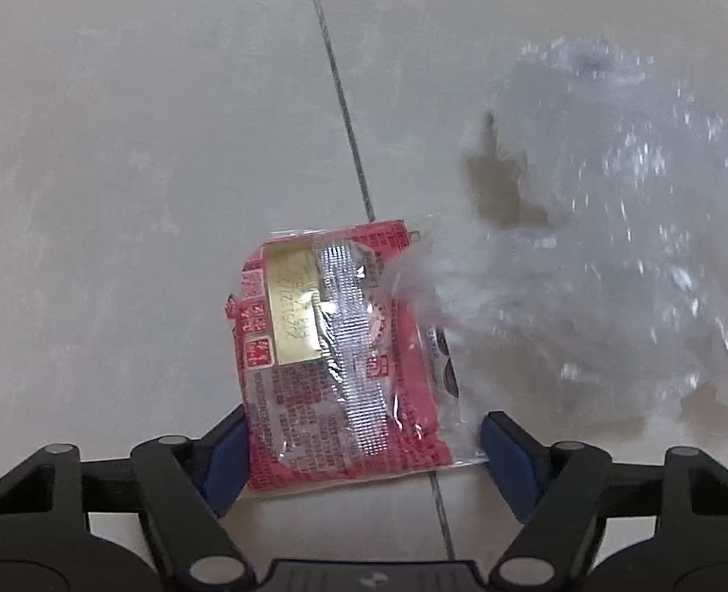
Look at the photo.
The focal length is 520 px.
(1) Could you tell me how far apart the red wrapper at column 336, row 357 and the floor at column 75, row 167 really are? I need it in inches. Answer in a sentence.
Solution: From the red wrapper at column 336, row 357 to the floor at column 75, row 167 it is 4.9 inches.
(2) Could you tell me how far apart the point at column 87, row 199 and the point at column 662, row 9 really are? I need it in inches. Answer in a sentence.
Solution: From the point at column 87, row 199 to the point at column 662, row 9 it is 10.2 inches.
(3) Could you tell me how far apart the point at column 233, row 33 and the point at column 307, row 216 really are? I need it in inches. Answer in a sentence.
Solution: From the point at column 233, row 33 to the point at column 307, row 216 it is 3.4 inches.
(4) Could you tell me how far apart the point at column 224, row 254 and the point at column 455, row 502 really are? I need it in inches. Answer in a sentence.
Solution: From the point at column 224, row 254 to the point at column 455, row 502 it is 3.9 inches.
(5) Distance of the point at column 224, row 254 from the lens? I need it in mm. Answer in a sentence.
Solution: The camera sees the point at column 224, row 254 at a depth of 156 millimetres.
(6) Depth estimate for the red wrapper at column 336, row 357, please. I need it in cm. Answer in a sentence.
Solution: The estimated depth of the red wrapper at column 336, row 357 from the camera is 12.0 centimetres.
